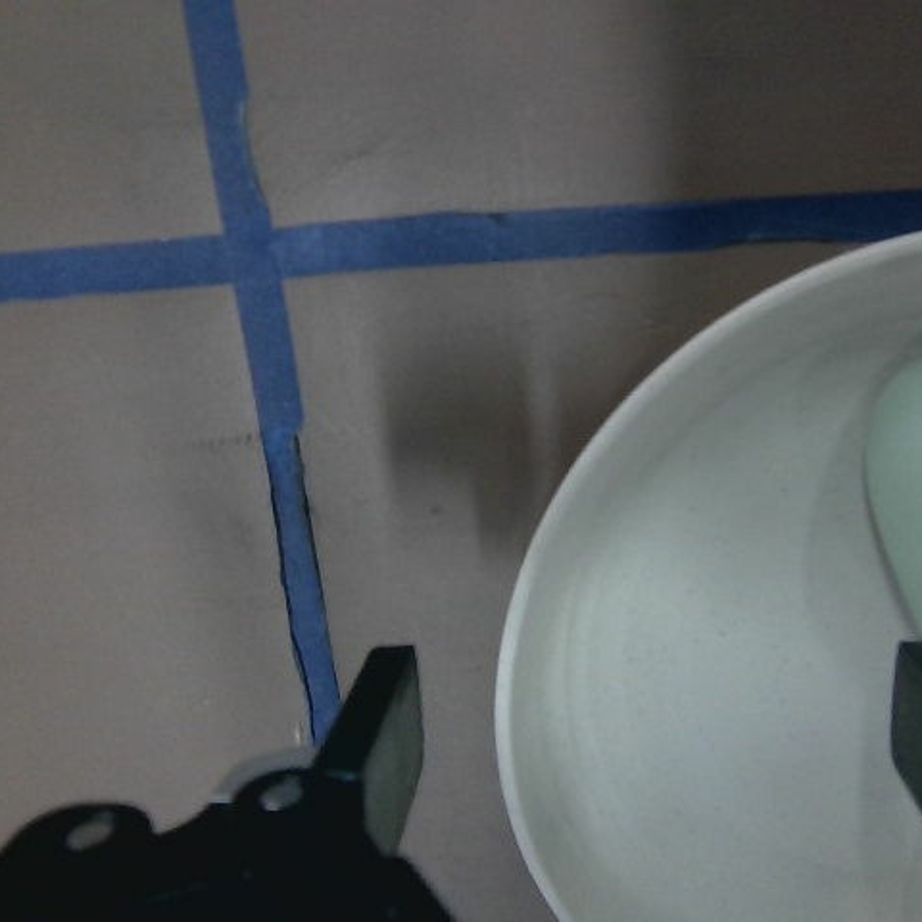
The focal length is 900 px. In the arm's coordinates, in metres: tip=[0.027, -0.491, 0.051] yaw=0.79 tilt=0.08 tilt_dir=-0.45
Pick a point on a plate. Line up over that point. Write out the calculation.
Plate: at (705, 615)
Where the gripper would land: (641, 572)
Gap right in the picture ~ 0.015 m
Gap up in the picture ~ -0.012 m
Picture right, in the arm's axes = (cos(yaw), sin(yaw)) = (cos(0.79), sin(0.79)) = (0.704, 0.710)
Picture up, in the arm's axes = (-sin(yaw), cos(yaw)) = (-0.710, 0.704)
Move = gap right * picture right + gap up * picture up = 0.015 * (0.704, 0.710) + (-0.012) * (-0.710, 0.704) = (0.019, 0.002) m
Goal = tip + move = (0.027, -0.491) + (0.019, 0.002) = (0.046, -0.489) m
Length of the move = sqrt(0.019**2 + 0.002**2) = 0.019 m
Lined up before the move (within 0.02 m)? 0.019 < 0.02, so yes
